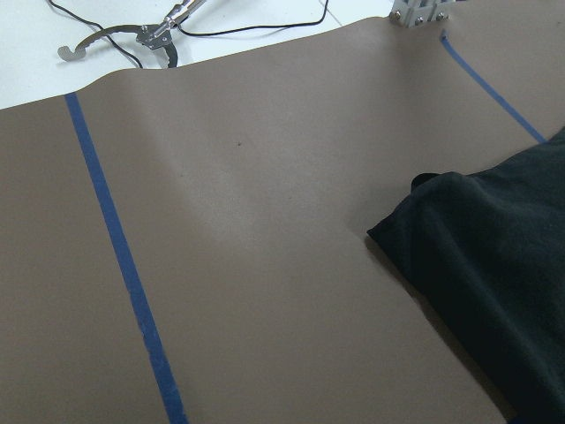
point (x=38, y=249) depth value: 11.7 in
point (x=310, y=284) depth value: 11.9 in
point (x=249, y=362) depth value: 10.6 in
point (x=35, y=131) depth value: 13.9 in
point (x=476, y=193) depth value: 13.4 in
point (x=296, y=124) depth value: 15.2 in
